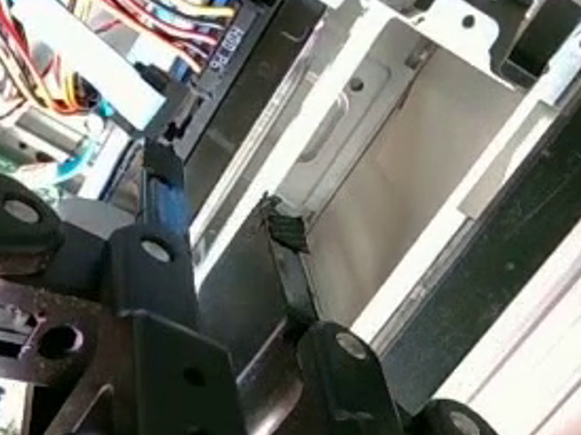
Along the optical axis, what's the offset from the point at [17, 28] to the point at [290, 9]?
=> Something like -7.5 centimetres.
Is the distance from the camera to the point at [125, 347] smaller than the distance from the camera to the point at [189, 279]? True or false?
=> true
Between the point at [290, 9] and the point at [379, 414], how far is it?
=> They're about 11.9 centimetres apart.
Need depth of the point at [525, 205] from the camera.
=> Roughly 20.7 centimetres.
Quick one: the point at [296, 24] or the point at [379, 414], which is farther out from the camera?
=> The point at [296, 24] is the farther one.
